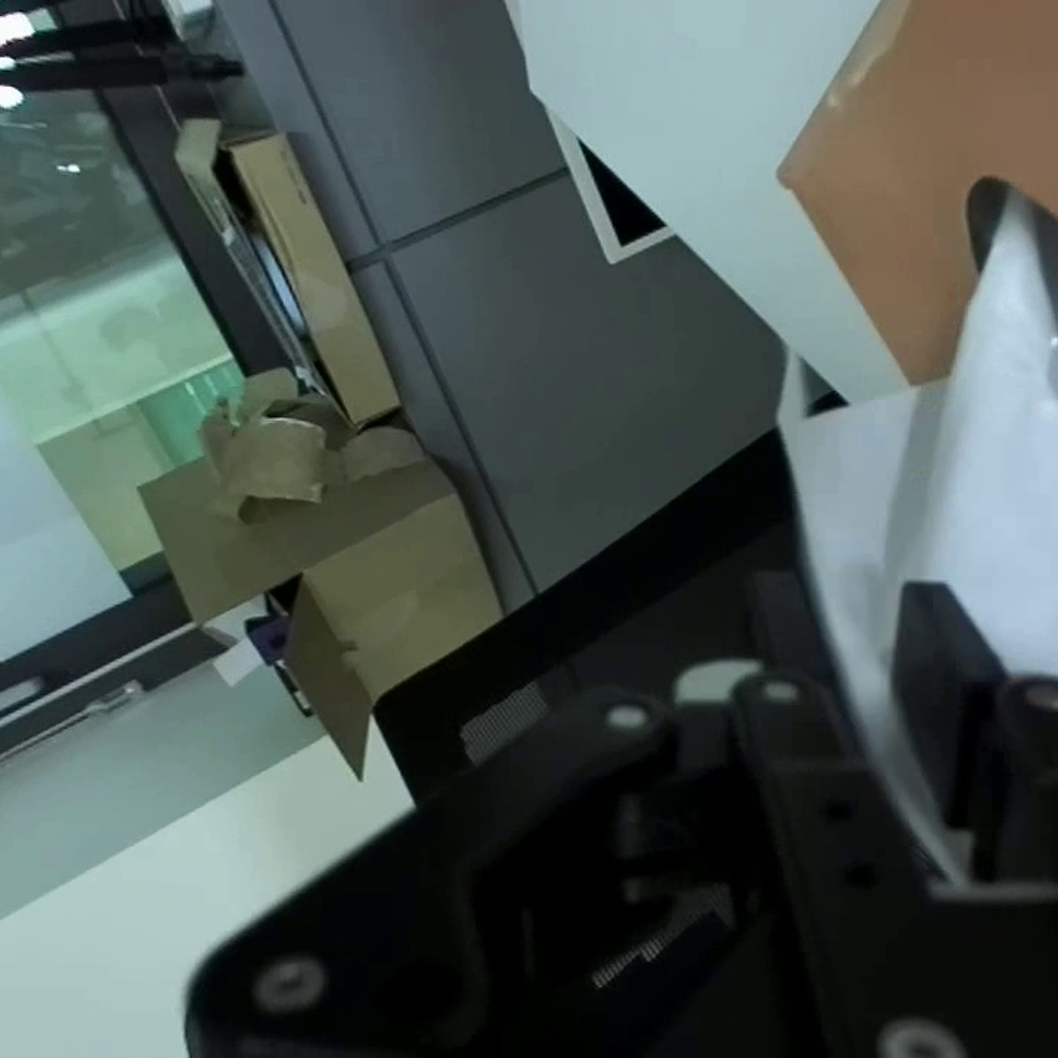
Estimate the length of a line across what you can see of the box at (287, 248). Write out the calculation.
Physical size ≈ 37.4 cm
Opposite edges: (214, 121), (384, 415)
Apparent size = √((384 - 214)² + (415 - 121)²) = 340 px
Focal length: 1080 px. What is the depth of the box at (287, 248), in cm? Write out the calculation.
Depth = focal length × physical size / apparent size = 1080 × 37.4 / 340 = 118.8 cm
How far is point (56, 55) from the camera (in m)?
1.326
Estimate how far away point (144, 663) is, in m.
1.817
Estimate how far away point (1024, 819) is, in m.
0.115
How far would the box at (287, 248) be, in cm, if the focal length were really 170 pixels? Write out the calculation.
Depth = focal length × physical size / apparent size = 170 × 37.4 / 340 = 18.7 cm
